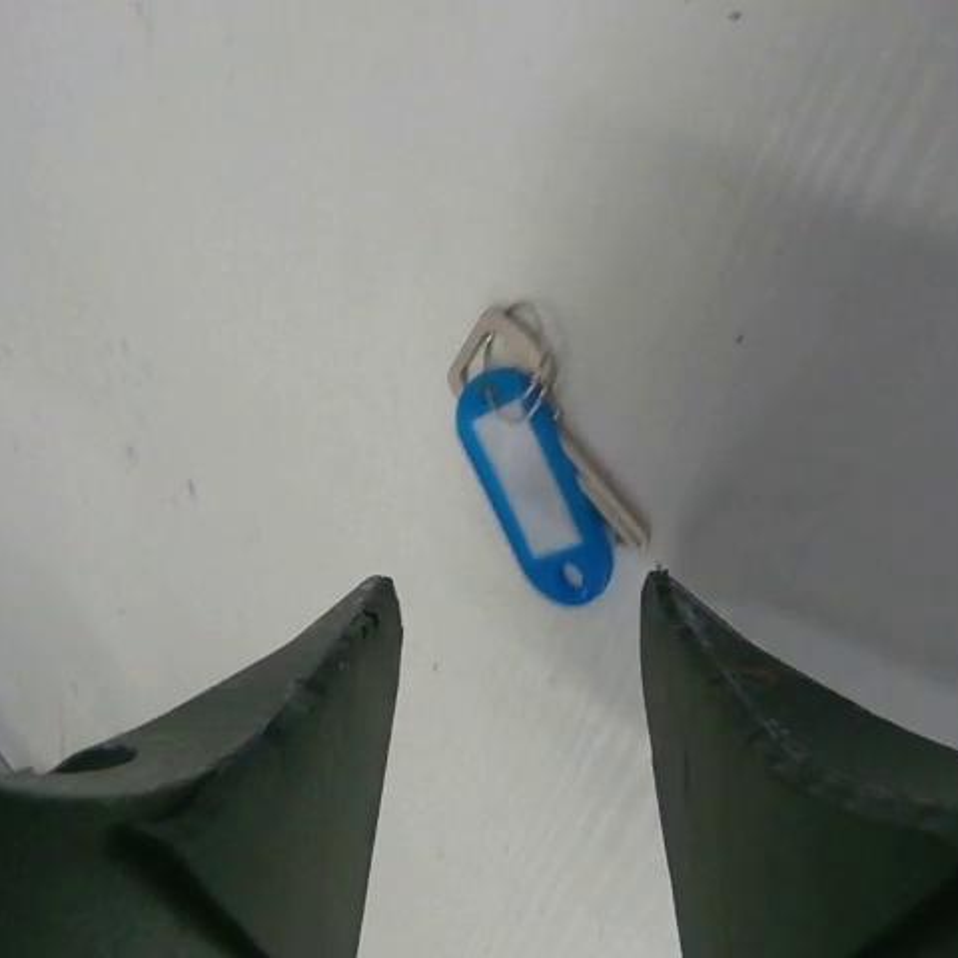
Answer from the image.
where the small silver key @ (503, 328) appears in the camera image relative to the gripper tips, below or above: Above.
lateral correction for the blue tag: Right: 0.006 metres.
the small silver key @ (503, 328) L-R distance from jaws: Left: 0.003 metres.
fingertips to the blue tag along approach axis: 0.019 metres.
